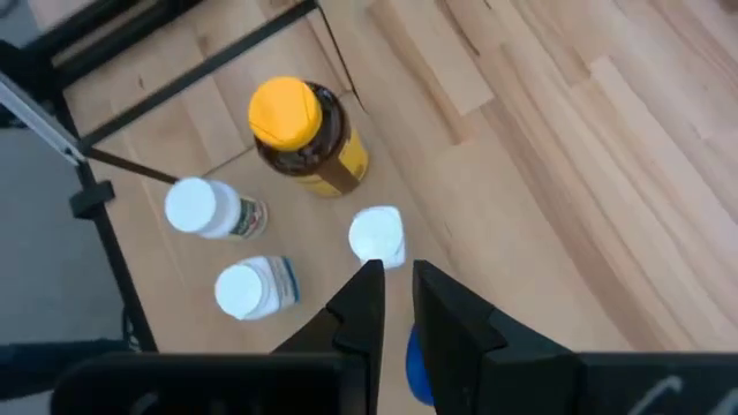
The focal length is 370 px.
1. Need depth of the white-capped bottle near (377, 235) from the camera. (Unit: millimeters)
277 mm.
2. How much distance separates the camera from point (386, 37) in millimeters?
439 mm.
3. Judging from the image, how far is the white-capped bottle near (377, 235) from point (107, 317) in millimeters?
1483 mm.
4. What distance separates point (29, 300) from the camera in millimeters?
1424 mm.
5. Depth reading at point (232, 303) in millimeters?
288 mm.
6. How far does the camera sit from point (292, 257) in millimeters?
376 mm.
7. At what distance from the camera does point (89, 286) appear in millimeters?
1386 mm.
